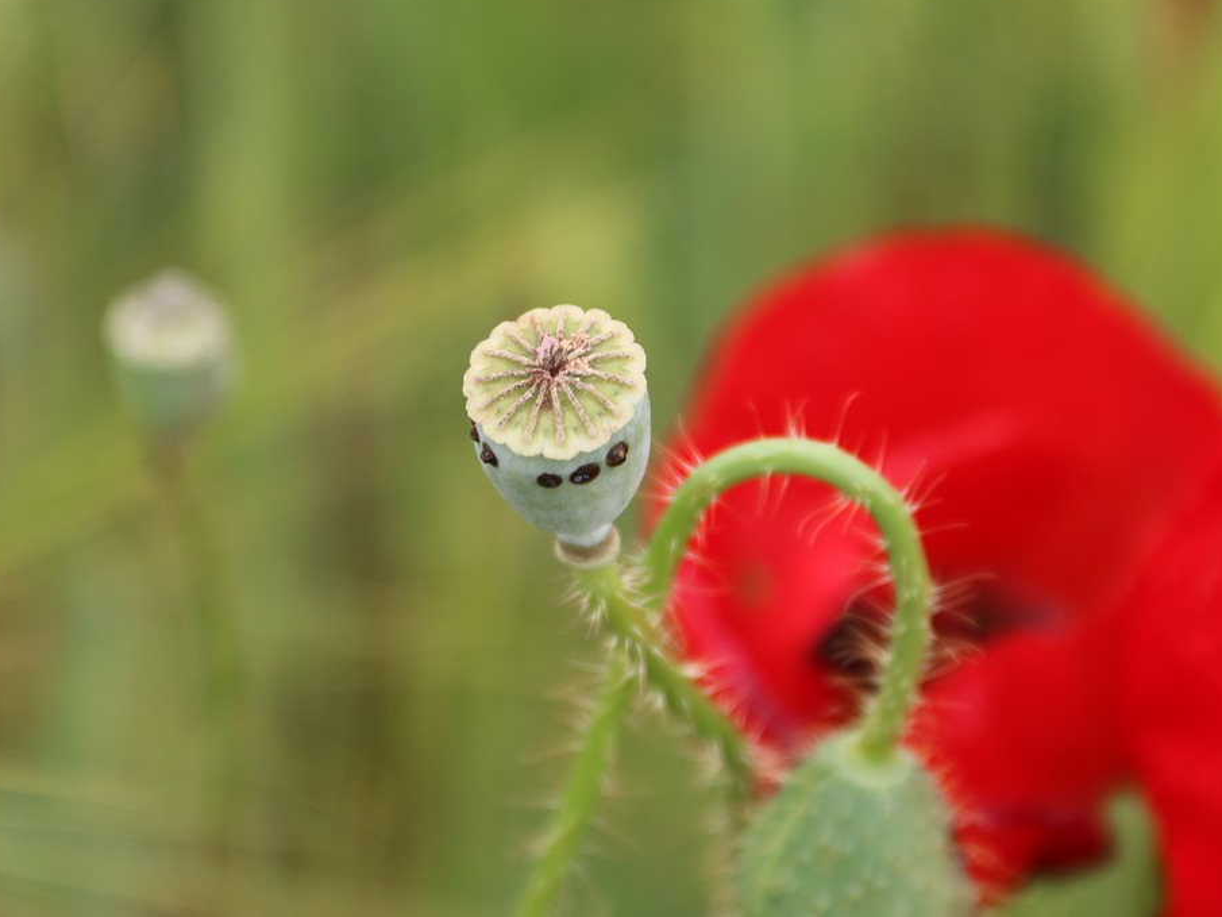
Which is the closer of the two, the green poppy seed pod at <854, 842> or the red poppy flower at <998, 517>? The green poppy seed pod
Planning a pinch grasp on the green poppy seed pod at <854, 842>: how wide is it in centimeters? Roughly is fine. Around 1 cm
How wide does the hand have to open to take the poppy pod crown at <561, 417> in centimeters? Roughly is fine. Around 1 cm
Estimate the distance between the camera and the poppy pod crown at <561, 417>. Give it in centimeters. Roughly is fine. Around 15 cm
